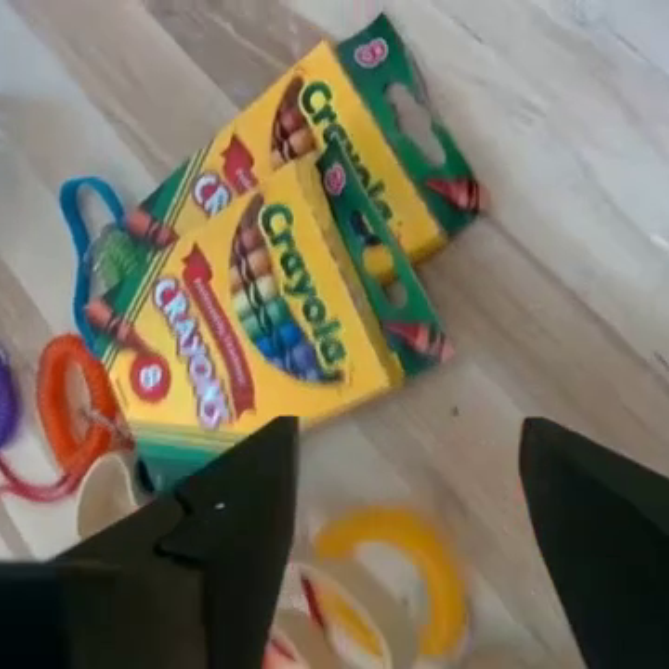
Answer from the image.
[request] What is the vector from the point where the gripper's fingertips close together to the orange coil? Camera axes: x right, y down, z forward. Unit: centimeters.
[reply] (-13.2, -1.2, 14.5)
